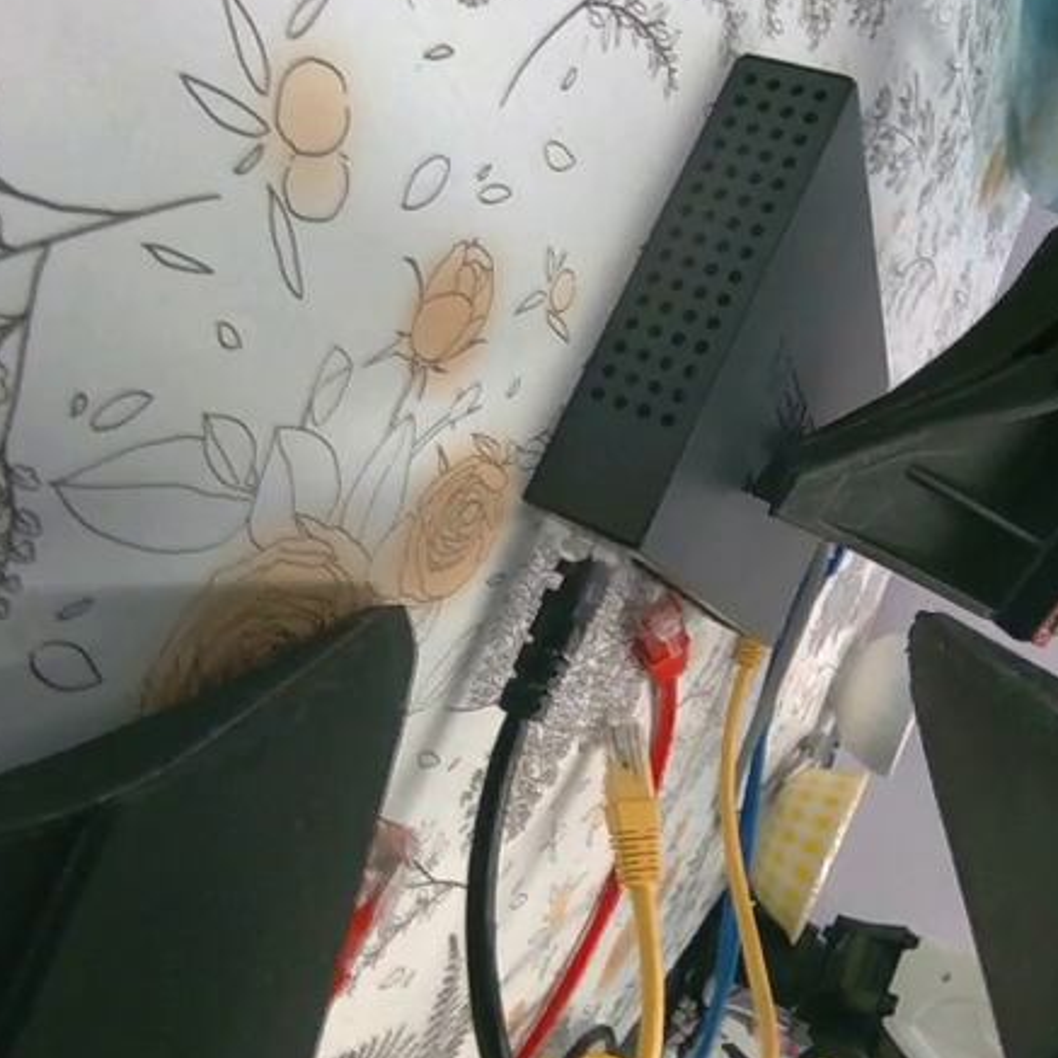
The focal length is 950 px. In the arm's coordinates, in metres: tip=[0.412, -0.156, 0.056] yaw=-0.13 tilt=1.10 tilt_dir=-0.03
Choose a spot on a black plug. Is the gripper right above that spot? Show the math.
Black plug: pixel (543, 630)
Where the gripper would land: (458, 545)
Error right in the image ~ 0.005 m
Error up in the image ~ -0.025 m
Image right, in the arm's axes = (cos(yaw), sin(yaw)) = (cos(-0.13), sin(-0.13)) = (0.992, -0.130)
Image up, in the arm's axes = (-sin(yaw), cos(yaw)) = (0.130, 0.992)
Move = error right * image right + error up * image up = 0.005 * (0.992, -0.130) + (-0.025) * (0.130, 0.992) = (0.002, -0.025) m
New position = tip + move = (0.412, -0.156) + (0.002, -0.025) = (0.414, -0.181) m
Length of the move = sqrt(0.002**2 + (-0.025)**2) = 0.025 m
Lined up (within 0.02 m)? 0.025 >= 0.02, so no
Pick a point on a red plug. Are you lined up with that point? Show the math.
Red plug: pixel (664, 630)
Where the gripper would land: (458, 545)
Error right in the image ~ 0.056 m
Error up in the image ~ -0.082 m
Image right, in the arm's axes = (cos(yaw), sin(yaw)) = (cos(-0.13), sin(-0.13)) = (0.992, -0.130)
Image up, in the arm's axes = (-sin(yaw), cos(yaw)) = (0.130, 0.992)
Move = error right * image right + error up * image up = 0.056 * (0.992, -0.130) + (-0.082) * (0.130, 0.992) = (0.045, -0.089) m
New position = tip + move = (0.412, -0.156) + (0.045, -0.089) = (0.457, -0.245) m
Length of the move = sqrt(0.045**2 + (-0.089)**2) = 0.100 m
Lined up (within 0.02 m)? 0.100 >= 0.02, so no
